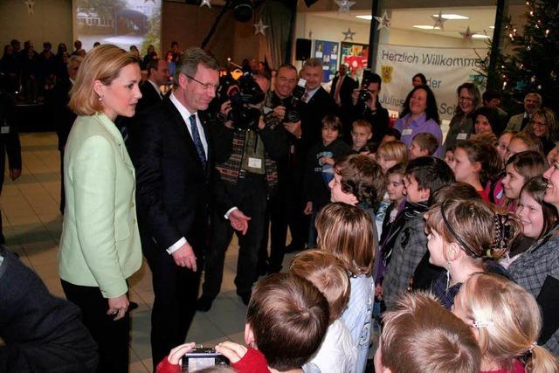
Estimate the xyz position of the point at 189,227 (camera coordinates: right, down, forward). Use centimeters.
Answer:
(-45, 20, 238)

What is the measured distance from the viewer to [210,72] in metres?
2.38

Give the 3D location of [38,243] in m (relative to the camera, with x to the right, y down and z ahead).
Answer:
(-2.23, 0.53, 4.46)

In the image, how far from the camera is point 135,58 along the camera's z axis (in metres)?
1.99

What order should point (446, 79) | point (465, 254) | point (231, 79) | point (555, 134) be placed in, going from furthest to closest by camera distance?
point (446, 79), point (555, 134), point (231, 79), point (465, 254)

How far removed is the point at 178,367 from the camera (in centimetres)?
118

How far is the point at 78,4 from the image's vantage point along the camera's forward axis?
14.2 m

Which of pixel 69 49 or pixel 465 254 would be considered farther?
pixel 69 49

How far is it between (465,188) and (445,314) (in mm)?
1101

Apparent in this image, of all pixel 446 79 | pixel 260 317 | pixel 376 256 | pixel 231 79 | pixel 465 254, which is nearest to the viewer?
pixel 260 317

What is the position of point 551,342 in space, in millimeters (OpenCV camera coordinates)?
(986, 566, 1742)

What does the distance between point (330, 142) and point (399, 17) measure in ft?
26.7

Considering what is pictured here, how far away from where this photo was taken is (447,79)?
24.1 feet

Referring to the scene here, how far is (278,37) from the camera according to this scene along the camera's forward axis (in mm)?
12758

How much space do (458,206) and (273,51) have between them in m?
11.7

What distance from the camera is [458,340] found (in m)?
1.22

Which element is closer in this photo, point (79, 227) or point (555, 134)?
point (79, 227)

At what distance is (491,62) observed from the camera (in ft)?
23.4

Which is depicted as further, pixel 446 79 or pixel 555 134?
pixel 446 79

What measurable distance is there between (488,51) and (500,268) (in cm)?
605

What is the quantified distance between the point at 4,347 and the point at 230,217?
82.0 inches

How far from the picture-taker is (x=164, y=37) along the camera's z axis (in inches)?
592

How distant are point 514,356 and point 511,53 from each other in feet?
22.7
